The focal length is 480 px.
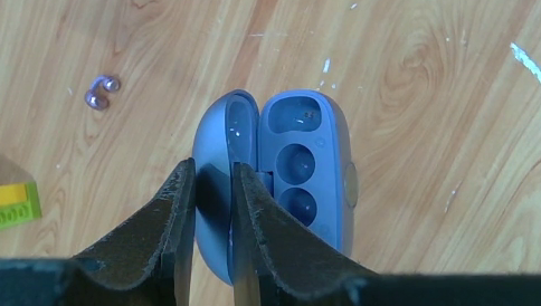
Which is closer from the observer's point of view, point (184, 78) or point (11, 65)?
point (184, 78)

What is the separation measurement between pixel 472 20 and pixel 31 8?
1.155ft

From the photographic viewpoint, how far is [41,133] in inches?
15.78

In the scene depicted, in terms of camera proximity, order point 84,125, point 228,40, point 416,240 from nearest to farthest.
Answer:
point 416,240
point 228,40
point 84,125

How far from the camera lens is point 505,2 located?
25.6 centimetres

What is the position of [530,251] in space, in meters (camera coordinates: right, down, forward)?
(0.128, 0.048, 0.259)

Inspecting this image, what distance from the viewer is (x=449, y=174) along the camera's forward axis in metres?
0.27

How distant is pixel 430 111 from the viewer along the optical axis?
0.27 m

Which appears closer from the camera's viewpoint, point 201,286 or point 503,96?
point 503,96

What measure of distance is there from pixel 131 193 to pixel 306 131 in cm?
24.3

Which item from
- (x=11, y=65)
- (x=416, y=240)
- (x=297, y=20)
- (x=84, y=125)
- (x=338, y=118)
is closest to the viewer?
(x=338, y=118)

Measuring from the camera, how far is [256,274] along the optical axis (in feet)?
0.23

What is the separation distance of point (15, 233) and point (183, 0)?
0.26 m

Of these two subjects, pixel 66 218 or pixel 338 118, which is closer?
pixel 338 118

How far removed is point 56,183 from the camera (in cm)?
39.6

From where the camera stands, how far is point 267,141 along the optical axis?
0.507 feet

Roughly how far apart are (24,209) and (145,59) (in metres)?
0.17

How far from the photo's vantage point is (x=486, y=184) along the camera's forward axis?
265 millimetres

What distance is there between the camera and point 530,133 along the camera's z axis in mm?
255

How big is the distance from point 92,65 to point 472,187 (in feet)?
0.93

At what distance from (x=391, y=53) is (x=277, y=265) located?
22.7 centimetres

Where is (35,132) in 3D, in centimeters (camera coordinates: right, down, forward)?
(-20.7, -1.8, 40.4)

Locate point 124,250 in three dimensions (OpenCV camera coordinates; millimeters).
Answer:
(-25, 16, 80)
